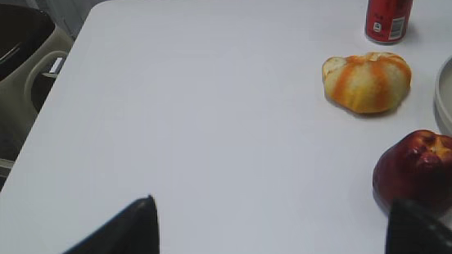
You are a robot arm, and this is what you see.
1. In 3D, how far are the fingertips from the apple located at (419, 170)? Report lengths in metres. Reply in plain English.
The straight-line distance between the gripper tips and the apple located at (419, 170) is 0.242 metres.
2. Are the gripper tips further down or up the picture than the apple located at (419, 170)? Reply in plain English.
In the picture, the gripper tips appear further down.
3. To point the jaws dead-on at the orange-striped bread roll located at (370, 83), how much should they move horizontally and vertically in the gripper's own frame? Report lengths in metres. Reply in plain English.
The in-plane displacement from the gripper axis to the orange-striped bread roll located at (370, 83) amounts to 0.112 metres right and 0.046 metres down.
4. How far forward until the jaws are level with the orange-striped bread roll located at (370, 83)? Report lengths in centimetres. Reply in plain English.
For the fingertips to be even with the orange-striped bread roll located at (370, 83), the arm must advance 31.8 centimetres.
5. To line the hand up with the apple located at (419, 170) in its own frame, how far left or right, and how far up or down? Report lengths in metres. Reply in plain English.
The sideways and vertical offset from the gripper's axis to the apple located at (419, 170) is 0.124 metres right and 0.083 metres down.
